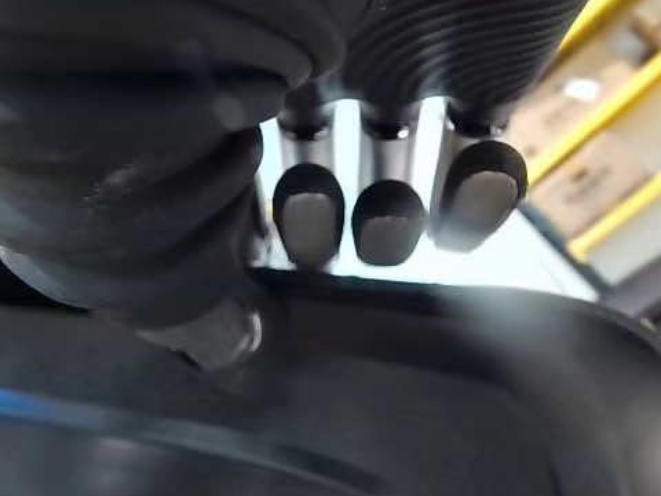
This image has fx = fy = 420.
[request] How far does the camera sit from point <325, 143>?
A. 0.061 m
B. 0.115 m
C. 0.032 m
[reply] B. 0.115 m
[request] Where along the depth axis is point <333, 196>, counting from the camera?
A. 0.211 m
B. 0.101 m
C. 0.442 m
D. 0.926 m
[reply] B. 0.101 m
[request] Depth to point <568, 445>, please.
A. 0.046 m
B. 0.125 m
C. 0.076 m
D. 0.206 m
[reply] B. 0.125 m
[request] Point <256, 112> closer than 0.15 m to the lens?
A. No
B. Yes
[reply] B. Yes
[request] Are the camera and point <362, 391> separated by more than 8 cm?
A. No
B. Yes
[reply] B. Yes
